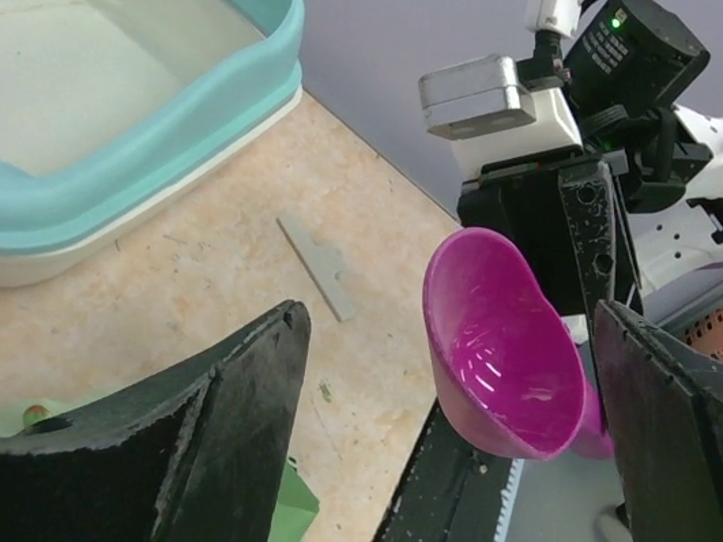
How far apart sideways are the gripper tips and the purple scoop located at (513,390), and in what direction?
2.5 centimeters to the right

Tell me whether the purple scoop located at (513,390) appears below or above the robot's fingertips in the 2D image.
below

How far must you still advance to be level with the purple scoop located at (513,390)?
2.0 centimeters

